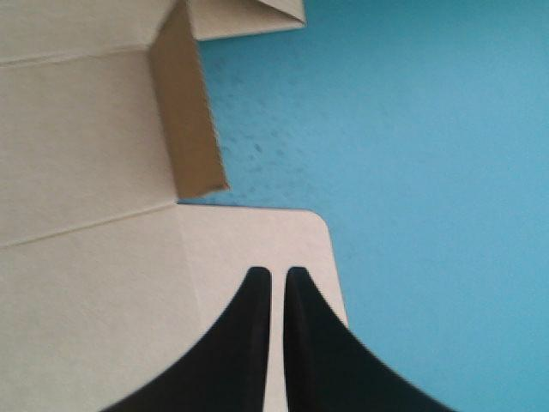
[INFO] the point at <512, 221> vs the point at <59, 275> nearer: point at <59, 275>
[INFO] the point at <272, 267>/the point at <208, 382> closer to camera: point at <208, 382>
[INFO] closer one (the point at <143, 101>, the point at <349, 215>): point at <143, 101>
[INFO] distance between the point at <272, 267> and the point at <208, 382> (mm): 219
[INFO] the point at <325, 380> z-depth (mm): 68
